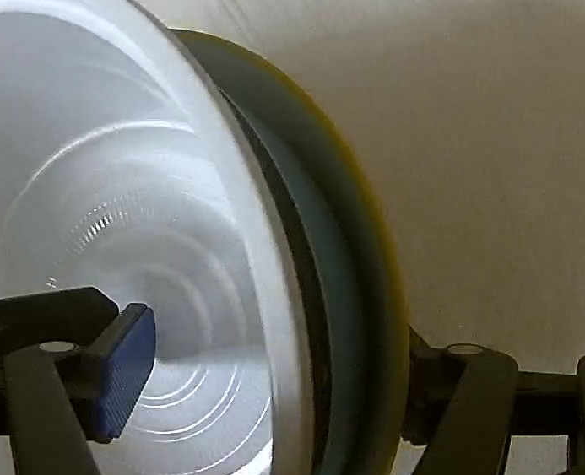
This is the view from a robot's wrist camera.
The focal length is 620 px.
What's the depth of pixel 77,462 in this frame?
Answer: 6 cm.
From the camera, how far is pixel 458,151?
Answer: 25 cm.
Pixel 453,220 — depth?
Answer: 25 cm.
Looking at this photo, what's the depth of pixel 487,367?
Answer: 9 cm.
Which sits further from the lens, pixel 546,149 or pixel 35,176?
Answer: Pixel 546,149.
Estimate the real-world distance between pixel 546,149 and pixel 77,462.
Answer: 22 cm.
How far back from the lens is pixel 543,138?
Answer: 24 cm.
